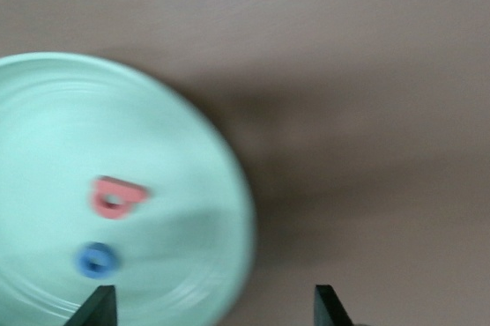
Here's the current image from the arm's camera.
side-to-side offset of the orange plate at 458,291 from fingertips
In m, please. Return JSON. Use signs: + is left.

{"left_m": null}

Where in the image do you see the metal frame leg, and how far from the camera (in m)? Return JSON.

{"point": null, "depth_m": null}

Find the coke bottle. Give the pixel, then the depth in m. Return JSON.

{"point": null, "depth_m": null}

In the tool frame, where vertically is the green plate at 33,125 compared with the gripper's line of pointing? In m, please. Return JSON. Use signs: + is up.

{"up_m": 0.081}

